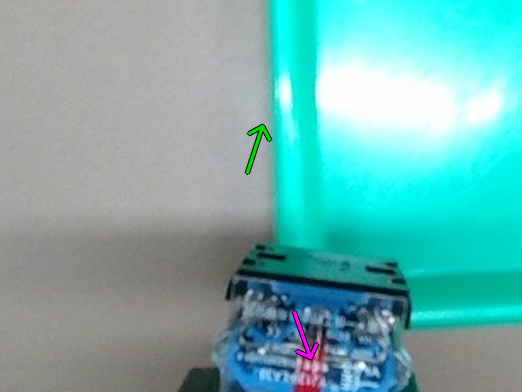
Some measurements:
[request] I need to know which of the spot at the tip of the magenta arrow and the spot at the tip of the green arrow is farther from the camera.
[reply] spot at the tip of the green arrow
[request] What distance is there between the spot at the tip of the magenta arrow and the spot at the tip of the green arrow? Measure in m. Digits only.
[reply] 0.191
